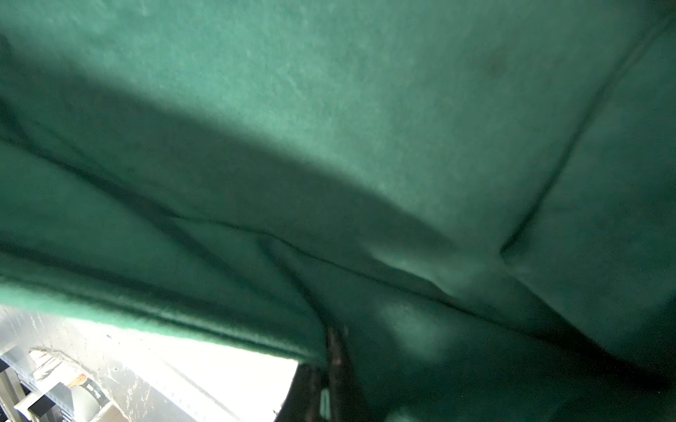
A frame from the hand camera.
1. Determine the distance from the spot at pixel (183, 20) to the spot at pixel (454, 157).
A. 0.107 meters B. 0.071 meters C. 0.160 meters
A
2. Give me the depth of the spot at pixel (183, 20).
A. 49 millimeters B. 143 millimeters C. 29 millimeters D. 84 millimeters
D
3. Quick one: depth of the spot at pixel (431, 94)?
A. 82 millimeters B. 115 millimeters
A
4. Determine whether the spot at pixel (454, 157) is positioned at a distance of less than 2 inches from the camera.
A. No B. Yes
A
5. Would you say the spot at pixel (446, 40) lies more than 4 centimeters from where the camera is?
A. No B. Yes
B
